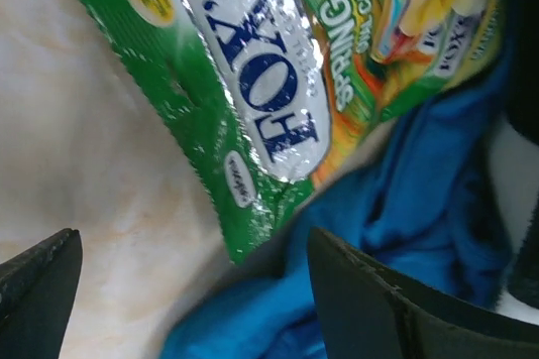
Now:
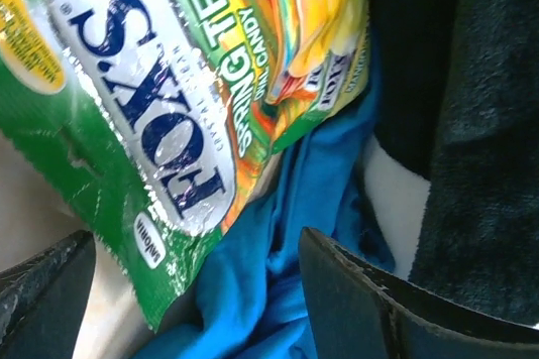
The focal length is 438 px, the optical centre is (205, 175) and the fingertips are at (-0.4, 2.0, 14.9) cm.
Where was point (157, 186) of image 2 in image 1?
[250, 126]
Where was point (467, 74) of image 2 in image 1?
out of view
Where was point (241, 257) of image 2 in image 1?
[335, 218]
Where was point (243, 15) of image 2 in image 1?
out of view
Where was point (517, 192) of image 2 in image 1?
out of view
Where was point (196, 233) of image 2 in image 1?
[286, 179]
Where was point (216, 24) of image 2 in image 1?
out of view
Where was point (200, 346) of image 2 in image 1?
[274, 300]
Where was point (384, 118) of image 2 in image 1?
[515, 89]
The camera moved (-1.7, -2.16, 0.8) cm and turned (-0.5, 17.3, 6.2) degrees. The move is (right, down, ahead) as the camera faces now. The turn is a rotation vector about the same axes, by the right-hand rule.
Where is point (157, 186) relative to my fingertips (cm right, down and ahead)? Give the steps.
Same point in image 1: (250, 126)
Lens distortion: small
With the camera's turn undone = (250, 126) rotated by (0.5, -17.3, -6.2) degrees = (111, 124)
Disparity in y = 124 - 186 = -62 px
Pixels from centre = 124 - 175 = -51 px
Depth = (focal length * move down - pixels from centre * move ahead) / disparity = (438 * (-2.16) - (-51) * 0.8) / (-62) = (-946.08 - (-40.8)) / (-62) = -905.28 / (-62) = 14.6 cm
Right of the camera = (x - centre x) * depth / focal length = (157 - 205) * 14.6 / 438 = -1.6 cm
Down from the camera = (y - centre y) * depth / focal length = (186 - 175) * 14.6 / 438 = 0.4 cm
From the fingertips = (right, down, depth) - fingertips = (-1.6, 0.4, 14.6) - (-0.4, 2.0, 14.9) = (-1.2, -1.6, -0.3) cm
Is that point where the fingertips would close? maybe
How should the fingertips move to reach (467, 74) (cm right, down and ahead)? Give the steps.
Same point in image 1: out of view, so can't triangulate
Depth: about 13.2 cm
Right of the camera = (x - centre x) * depth / focal length = (467 - 205) * 13.2 / 438 = 7.9 cm
Down from the camera = (y - centre y) * depth / focal length = (74 - 175) * 13.2 / 438 = -3.0 cm
From the fingertips = (right, down, depth) - fingertips = (7.9, -3.0, 13.2) - (-0.4, 2.0, 14.9) = (8.3, -5.0, -1.7) cm
Is that point where the fingertips would close? no
